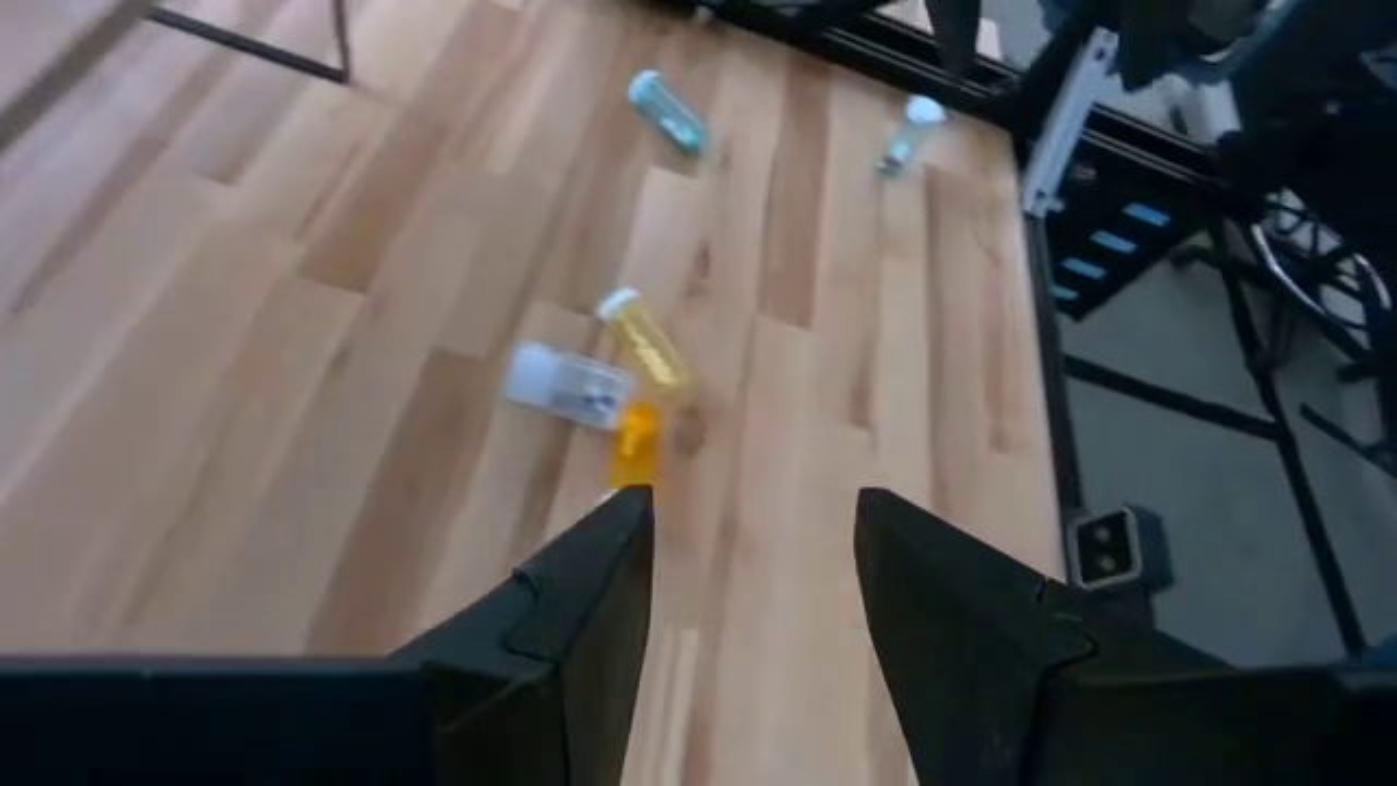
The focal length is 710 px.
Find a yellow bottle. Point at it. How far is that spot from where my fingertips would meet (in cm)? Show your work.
Where the fingertips would meet: pixel (768, 522), depth ≈ 11.0 cm
Yellow bottle: pixel (623, 313), depth ≈ 41.7 cm
Forward = object depth − fingertip depth = 41.7 − 11.0 = 30.7 cm
Right of the fingertips ≈ -5.7 cm
Down from the fingertips ≈ -6.9 cm
Distance = √(forward² + right² + down²) = √(30.7² + (-5.7)² + (-6.9)²) = 32.0 cm
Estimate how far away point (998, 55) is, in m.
0.70
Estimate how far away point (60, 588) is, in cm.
29.2
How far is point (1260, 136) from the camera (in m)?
0.65
